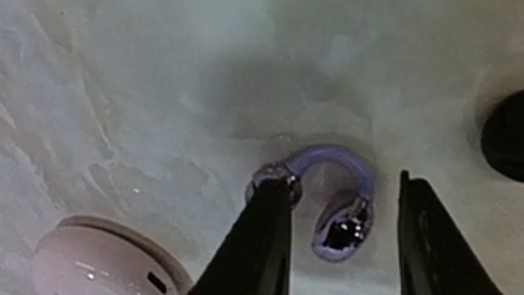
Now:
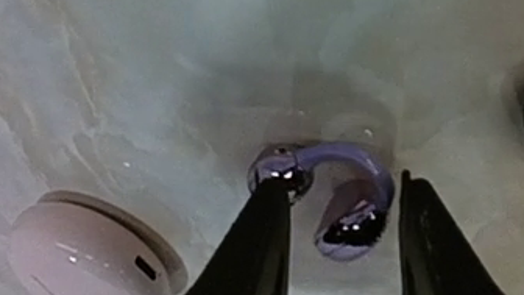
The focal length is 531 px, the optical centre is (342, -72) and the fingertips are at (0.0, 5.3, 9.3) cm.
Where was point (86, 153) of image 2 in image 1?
[101, 182]
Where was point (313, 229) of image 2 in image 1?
[308, 235]
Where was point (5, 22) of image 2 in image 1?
[26, 69]
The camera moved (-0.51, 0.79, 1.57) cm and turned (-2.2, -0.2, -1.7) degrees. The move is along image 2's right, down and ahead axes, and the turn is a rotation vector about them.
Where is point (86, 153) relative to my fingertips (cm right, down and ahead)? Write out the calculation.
In image 1: (101, 182)
Lens distortion: too large to triangulate
Estimated depth: about 11.4 cm
Right of the camera: about -6.4 cm
Down from the camera: about 5.6 cm
From the fingertips = (right, down, depth) - fingertips = (-6.4, 5.6, 11.4) - (0.0, 5.3, 9.3) = (-6.4, 0.3, 2.1) cm
Between the fingers? no
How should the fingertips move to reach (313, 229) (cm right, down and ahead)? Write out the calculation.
In image 1: (308, 235)
Lens distortion: too large to triangulate
Estimated depth: about 11.2 cm
Right of the camera: about -0.7 cm
Down from the camera: about 7.1 cm
From the fingertips = (right, down, depth) - fingertips = (-0.7, 7.1, 11.2) - (0.0, 5.3, 9.3) = (-0.7, 1.8, 1.9) cm
Between the fingers? no
